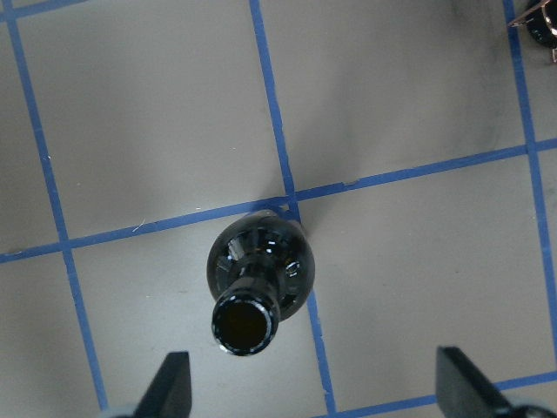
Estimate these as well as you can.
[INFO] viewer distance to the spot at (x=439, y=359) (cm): 14.4
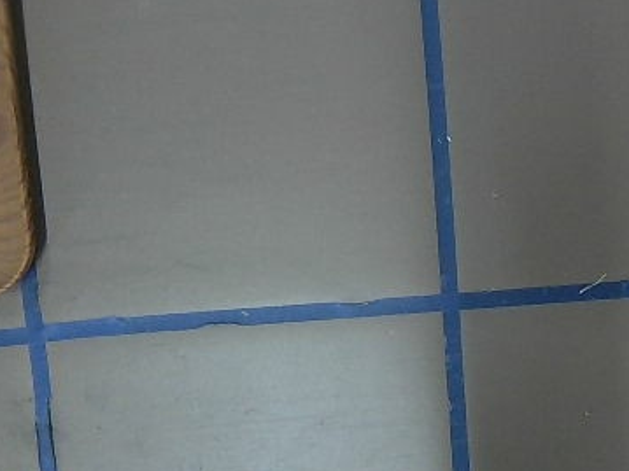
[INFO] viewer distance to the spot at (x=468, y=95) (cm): 45.7
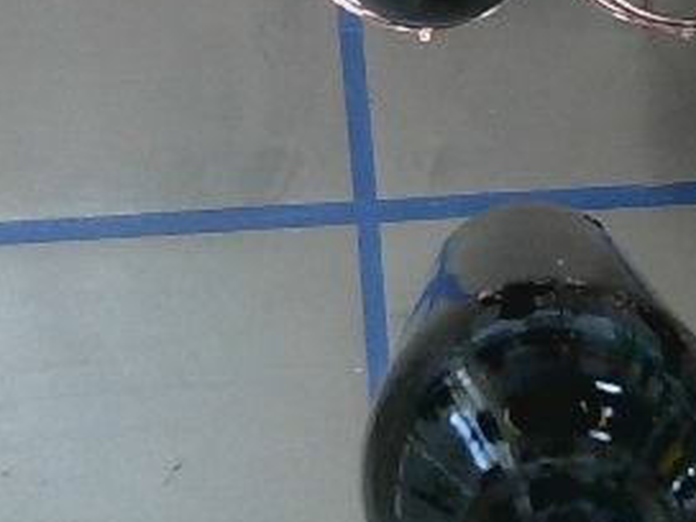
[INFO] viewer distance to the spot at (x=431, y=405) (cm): 20.2
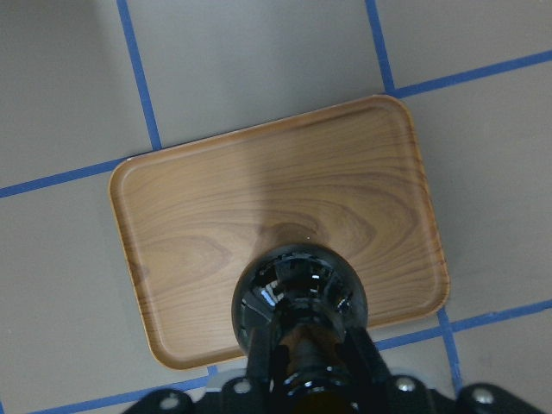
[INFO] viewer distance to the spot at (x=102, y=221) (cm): 41.6
